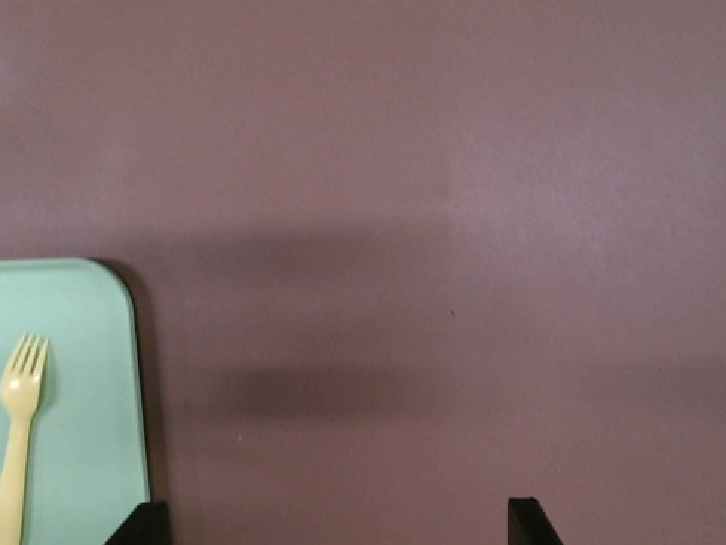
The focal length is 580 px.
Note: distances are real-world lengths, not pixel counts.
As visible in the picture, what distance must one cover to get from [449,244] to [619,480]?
6.97 inches

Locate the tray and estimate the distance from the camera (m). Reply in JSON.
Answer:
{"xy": [77, 388], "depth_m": 0.372}

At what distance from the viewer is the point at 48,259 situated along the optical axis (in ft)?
1.205

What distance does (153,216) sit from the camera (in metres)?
0.361

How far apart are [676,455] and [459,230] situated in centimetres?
18.7

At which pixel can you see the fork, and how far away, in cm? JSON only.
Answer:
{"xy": [15, 444], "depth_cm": 37.8}

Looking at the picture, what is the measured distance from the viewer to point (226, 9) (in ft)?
1.136

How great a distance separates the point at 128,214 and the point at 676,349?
1.118ft

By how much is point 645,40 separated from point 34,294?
39.7 cm

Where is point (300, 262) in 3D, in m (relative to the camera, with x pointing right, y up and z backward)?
(-0.038, 0.006, -0.351)

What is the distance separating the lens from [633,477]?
13.24 inches

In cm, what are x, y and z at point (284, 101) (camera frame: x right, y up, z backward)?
(-4.6, 10.1, -34.6)

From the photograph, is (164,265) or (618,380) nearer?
(618,380)

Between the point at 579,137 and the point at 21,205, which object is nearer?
the point at 579,137

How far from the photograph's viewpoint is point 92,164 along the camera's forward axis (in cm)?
36.3

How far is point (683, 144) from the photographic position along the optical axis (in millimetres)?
320

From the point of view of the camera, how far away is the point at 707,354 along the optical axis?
32.6 cm

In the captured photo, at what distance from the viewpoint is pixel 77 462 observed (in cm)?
37.6
